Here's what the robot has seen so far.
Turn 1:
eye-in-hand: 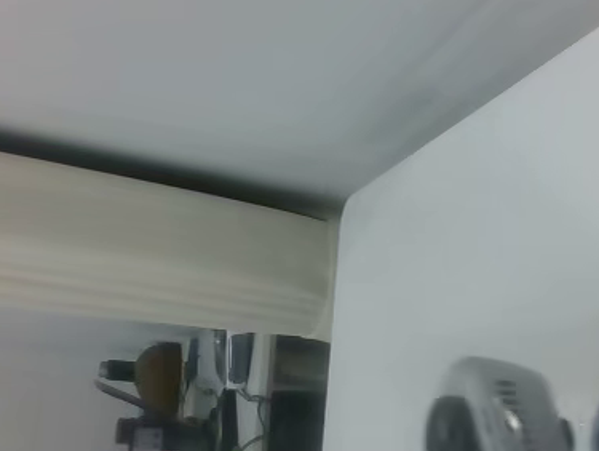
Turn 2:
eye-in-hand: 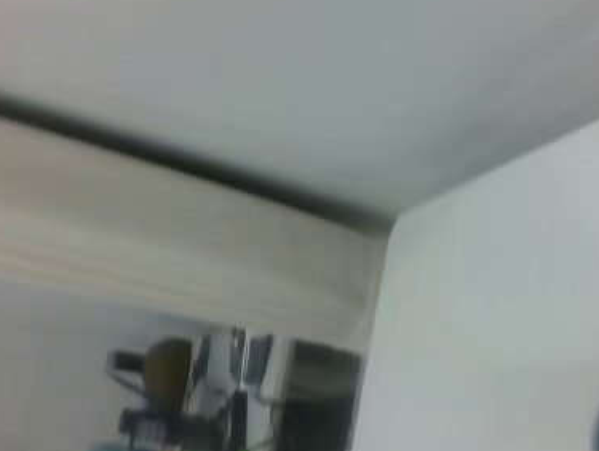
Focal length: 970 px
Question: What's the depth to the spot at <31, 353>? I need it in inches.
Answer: 141 in

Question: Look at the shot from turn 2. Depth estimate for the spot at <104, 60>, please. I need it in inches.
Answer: 36 in

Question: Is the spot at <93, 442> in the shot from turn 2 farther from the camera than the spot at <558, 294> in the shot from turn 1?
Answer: yes

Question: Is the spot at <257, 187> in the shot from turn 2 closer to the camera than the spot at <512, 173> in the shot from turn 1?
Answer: no

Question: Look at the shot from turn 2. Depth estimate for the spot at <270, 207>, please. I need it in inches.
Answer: 47 in

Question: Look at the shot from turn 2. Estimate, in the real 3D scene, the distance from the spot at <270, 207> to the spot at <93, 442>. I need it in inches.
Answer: 102 in

